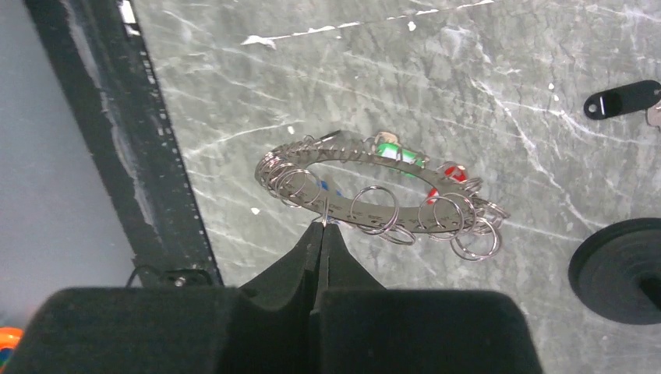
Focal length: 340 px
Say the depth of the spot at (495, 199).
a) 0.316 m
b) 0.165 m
a
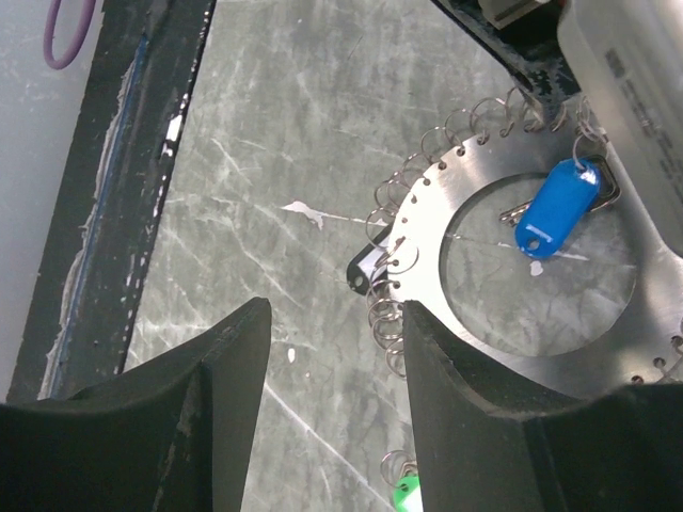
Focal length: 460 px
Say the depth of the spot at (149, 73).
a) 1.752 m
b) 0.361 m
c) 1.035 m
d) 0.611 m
b
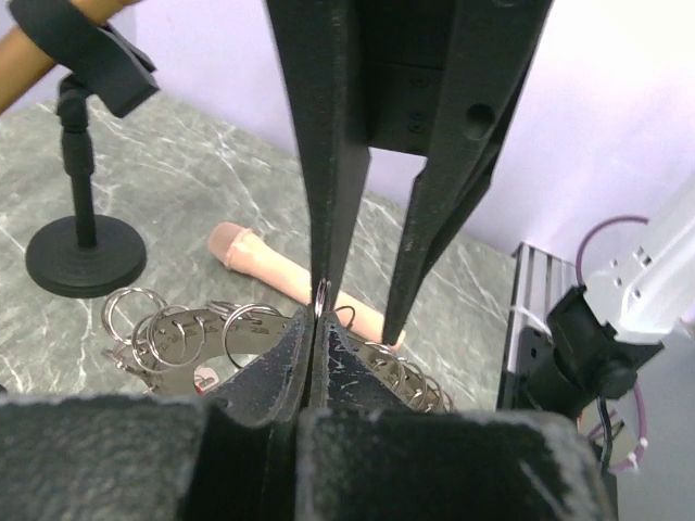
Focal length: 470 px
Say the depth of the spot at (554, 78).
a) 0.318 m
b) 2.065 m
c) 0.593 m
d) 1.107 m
c
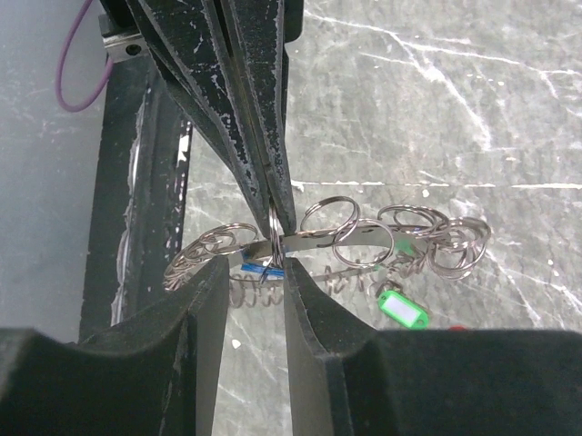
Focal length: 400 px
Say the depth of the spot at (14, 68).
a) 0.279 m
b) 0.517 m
b
